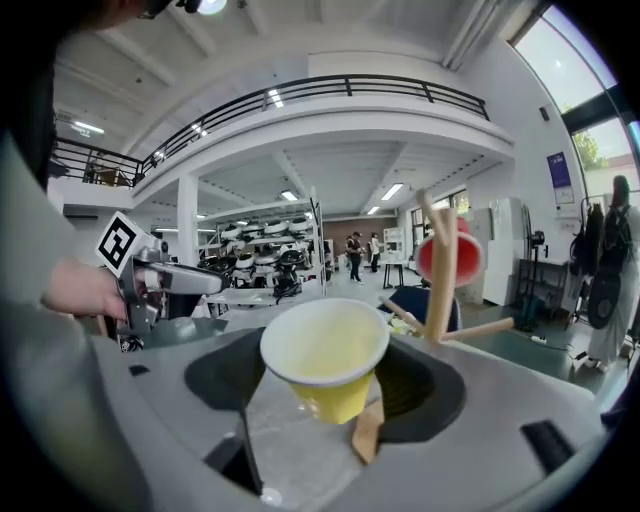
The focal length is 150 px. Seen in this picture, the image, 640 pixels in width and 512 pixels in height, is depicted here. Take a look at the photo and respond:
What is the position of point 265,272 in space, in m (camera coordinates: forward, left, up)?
(1.771, 0.701, -0.183)

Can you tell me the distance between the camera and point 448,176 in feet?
9.515

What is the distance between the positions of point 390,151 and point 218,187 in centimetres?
381.9

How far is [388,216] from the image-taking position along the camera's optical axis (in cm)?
549.6

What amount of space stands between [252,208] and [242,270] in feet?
2.706

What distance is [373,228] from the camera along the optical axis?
5.680m

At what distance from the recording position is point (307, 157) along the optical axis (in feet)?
7.945

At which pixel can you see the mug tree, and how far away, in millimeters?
(440, 270), 114 millimeters

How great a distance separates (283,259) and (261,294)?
826 mm

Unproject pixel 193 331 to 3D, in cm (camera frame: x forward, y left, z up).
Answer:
(160.5, 181.8, -104.1)

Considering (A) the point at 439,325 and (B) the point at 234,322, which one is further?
(B) the point at 234,322

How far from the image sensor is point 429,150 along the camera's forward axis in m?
2.032

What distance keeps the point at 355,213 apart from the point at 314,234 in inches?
171.66

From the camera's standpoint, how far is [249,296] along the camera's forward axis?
85.95 inches

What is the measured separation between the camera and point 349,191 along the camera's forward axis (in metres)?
4.219

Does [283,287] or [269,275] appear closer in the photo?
[269,275]

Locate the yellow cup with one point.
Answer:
(326, 366)

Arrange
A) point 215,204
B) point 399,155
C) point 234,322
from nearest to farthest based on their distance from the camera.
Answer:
1. point 234,322
2. point 399,155
3. point 215,204

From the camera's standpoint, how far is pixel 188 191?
1821mm
